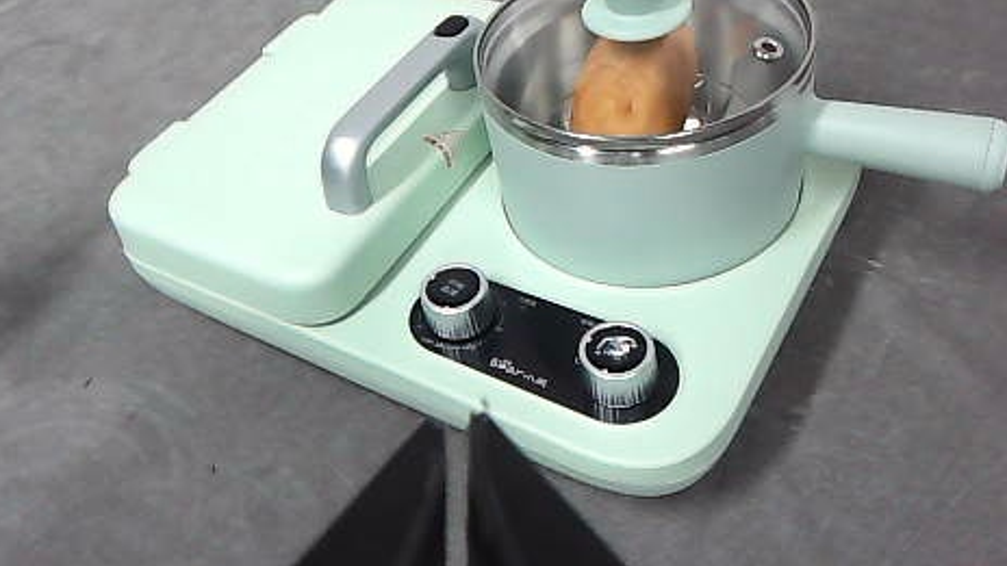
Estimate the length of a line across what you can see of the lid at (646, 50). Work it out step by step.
Actual span: about 15.3 cm
Edge pixels: (481, 83), (811, 19)
Span in pixels = sqrt((811 - 481)^2 + (83 - 19)^2) = 336 px
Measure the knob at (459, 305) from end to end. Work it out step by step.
Actual span: about 3.6 cm
Edge pixels: (459, 265), (459, 339)
Span in pixels = 339 - 265 = 74 px
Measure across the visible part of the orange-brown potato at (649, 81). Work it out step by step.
Actual span: about 5.5 cm
Edge pixels: (578, 81), (693, 81)
Span in pixels = 693 - 578 = 115 px
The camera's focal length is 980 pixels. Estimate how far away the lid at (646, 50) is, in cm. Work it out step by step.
Distance = focal length * actual span / span in pixels = 980 * 15.3 / 336 = 44.6 cm
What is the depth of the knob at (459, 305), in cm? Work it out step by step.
Distance = focal length * actual span / span in pixels = 980 * 3.6 / 74 = 47.7 cm
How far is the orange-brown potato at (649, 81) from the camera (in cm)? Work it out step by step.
Distance = focal length * actual span / span in pixels = 980 * 5.5 / 115 = 46.9 cm
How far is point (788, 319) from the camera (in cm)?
45.5
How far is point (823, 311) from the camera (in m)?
0.505
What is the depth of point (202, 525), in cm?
48.0
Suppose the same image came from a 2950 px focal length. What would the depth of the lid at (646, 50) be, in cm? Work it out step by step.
Distance = focal length * actual span / span in pixels = 2950 * 15.3 / 336 = 134.3 cm
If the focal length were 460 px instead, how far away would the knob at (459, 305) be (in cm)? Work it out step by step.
Distance = focal length * actual span / span in pixels = 460 * 3.6 / 74 = 22.4 cm
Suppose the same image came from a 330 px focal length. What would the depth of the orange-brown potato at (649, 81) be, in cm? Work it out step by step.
Distance = focal length * actual span / span in pixels = 330 * 5.5 / 115 = 15.8 cm
